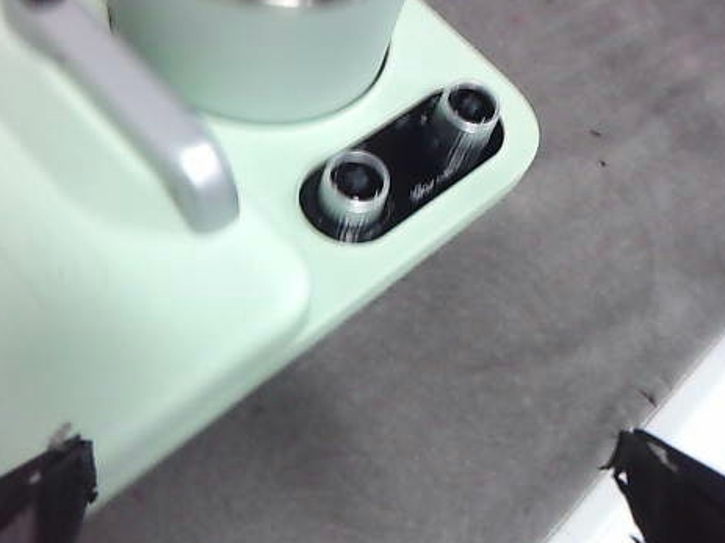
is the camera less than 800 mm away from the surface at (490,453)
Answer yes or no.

Yes.

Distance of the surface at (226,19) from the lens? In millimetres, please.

306 mm.

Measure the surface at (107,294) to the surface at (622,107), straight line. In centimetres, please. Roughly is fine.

38 cm.

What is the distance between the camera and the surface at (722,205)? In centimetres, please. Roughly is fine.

48 cm.

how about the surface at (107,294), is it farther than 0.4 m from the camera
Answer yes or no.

No.

